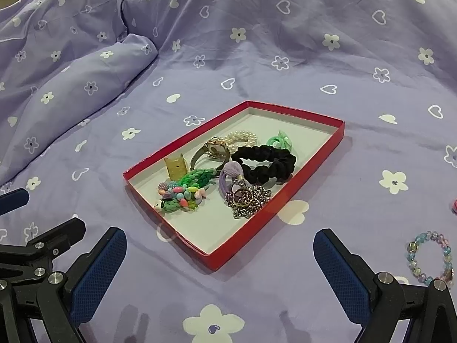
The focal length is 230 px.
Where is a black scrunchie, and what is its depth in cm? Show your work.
Position in the image: (282, 161)
Endpoints: (241, 166), (295, 162)
Size in the image = sqrt((295 - 241)^2 + (166 - 162)^2) = 54 px
Real size: about 7.0 cm
Distance from the camera = focal length * real size / size in the image = 230 * 7.0 / 54 = 29.8 cm
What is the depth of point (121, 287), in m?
0.183
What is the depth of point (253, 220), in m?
0.209
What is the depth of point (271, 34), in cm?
48.8
